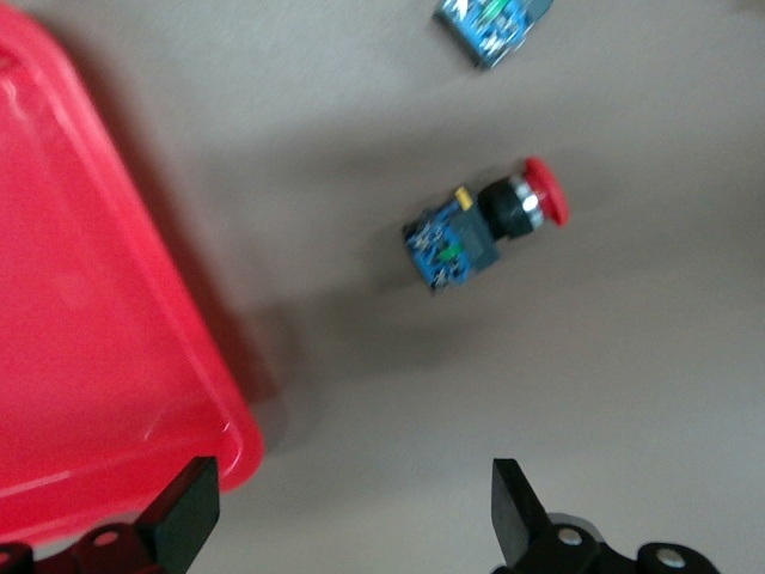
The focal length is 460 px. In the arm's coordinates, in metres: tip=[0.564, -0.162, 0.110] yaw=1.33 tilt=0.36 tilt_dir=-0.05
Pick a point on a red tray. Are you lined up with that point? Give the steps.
Red tray: pixel (121, 391)
Where the gripper would land: (353, 313)
Error right in the picture ≈ -0.142 m
Error up in the picture ≈ -0.042 m
Picture right, in the arm's axes = (cos(yaw), sin(yaw)) = (cos(1.33), sin(1.33)) = (0.238, 0.971)
Picture up, in the arm's axes = (-sin(yaw), cos(yaw)) = (-0.971, 0.238)
Move = error right × picture right + error up × picture up = -0.142 × (0.238, 0.971) + (-0.042) × (-0.971, 0.238) = (0.007, -0.148) m
New position = tip + move = (0.564, -0.162) + (0.007, -0.148) = (0.571, -0.310) m
Length of the move = √(0.007² + (-0.148)²) = 0.148 m
Lined up (within 0.02 m)? 0.148 ≥ 0.02, so no
